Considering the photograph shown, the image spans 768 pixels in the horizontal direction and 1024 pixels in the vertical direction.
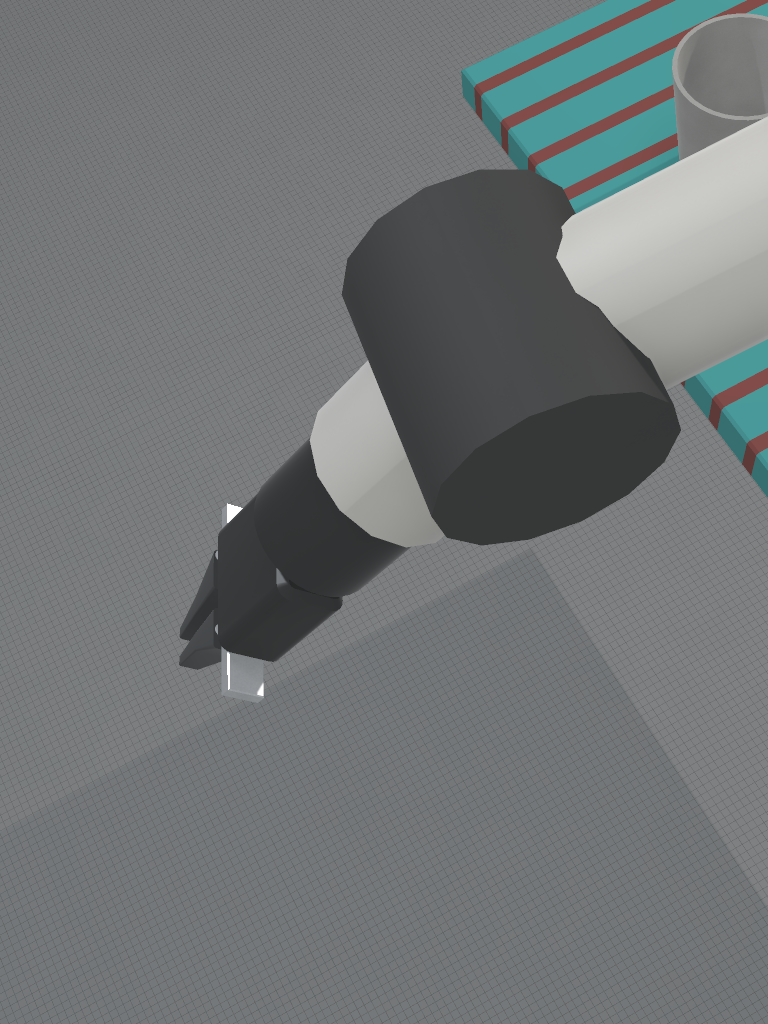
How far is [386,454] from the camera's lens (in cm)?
49.0

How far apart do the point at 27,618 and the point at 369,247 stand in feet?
4.737

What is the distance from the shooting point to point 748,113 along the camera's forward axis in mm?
990

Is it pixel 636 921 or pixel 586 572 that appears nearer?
pixel 636 921

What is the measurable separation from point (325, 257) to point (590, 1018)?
1.032 m

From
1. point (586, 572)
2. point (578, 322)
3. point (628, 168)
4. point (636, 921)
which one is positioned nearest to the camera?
point (578, 322)

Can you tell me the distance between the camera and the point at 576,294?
454mm

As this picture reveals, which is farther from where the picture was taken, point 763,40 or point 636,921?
point 636,921

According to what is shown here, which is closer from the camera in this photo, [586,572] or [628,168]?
[628,168]

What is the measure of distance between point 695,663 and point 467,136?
830 millimetres

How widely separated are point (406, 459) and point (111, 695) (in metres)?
1.359

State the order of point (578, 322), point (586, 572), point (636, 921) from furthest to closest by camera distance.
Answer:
1. point (586, 572)
2. point (636, 921)
3. point (578, 322)

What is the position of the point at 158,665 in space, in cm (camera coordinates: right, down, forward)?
(-26.8, 18.2, 179.6)

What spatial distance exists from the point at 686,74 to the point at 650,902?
967mm

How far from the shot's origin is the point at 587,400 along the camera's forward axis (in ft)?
1.421

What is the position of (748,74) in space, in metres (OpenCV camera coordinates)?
(0.233, -0.280, 0.966)

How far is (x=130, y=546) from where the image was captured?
6.139 feet

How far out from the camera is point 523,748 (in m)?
1.707

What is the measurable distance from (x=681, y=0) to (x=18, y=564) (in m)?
1.125

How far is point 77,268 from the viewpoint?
81.62 inches

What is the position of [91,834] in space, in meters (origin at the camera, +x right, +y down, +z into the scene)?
(-0.331, 0.365, 1.710)

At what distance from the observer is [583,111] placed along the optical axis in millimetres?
1039

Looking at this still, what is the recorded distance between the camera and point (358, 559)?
53.4cm
